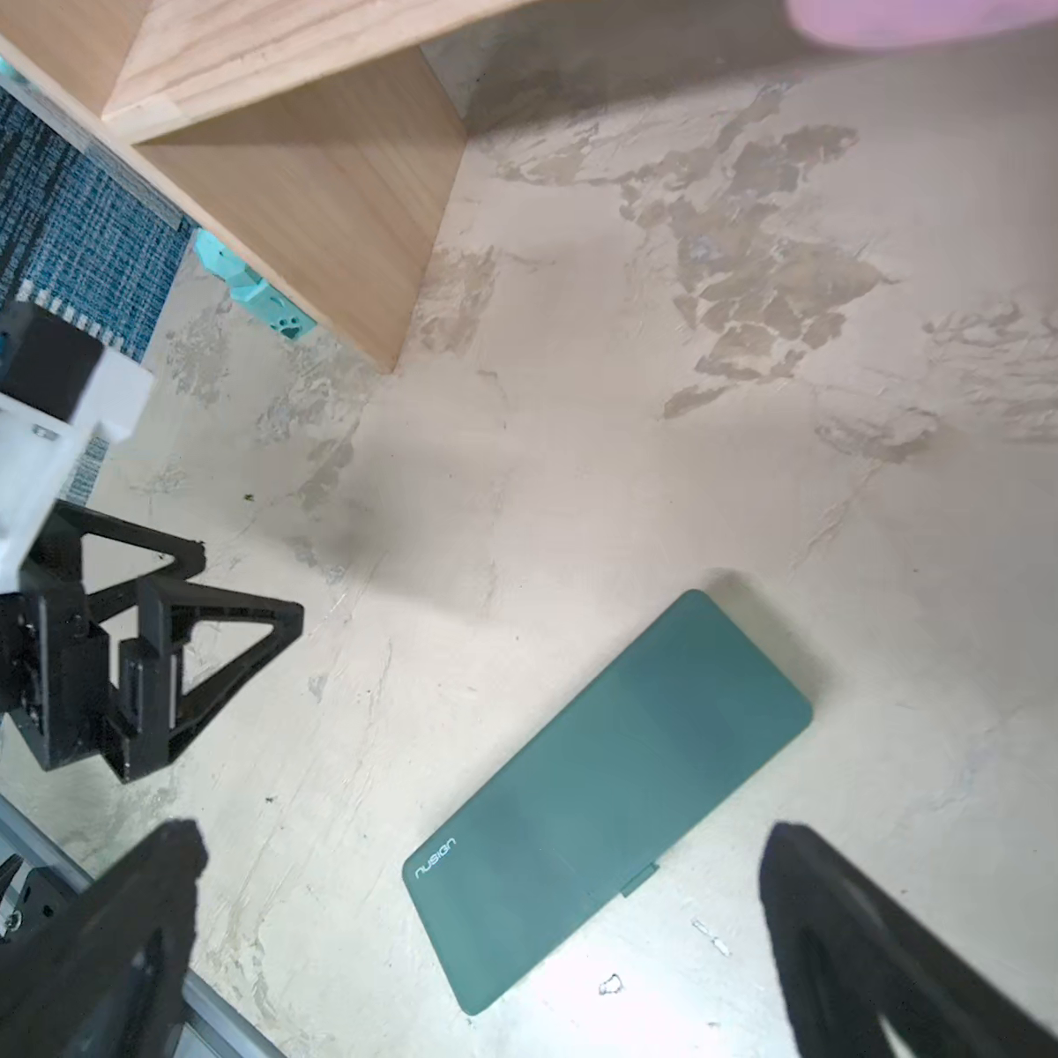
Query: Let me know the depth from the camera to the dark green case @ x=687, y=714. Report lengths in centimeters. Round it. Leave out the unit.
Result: 26
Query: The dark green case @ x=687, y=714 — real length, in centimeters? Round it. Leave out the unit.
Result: 20
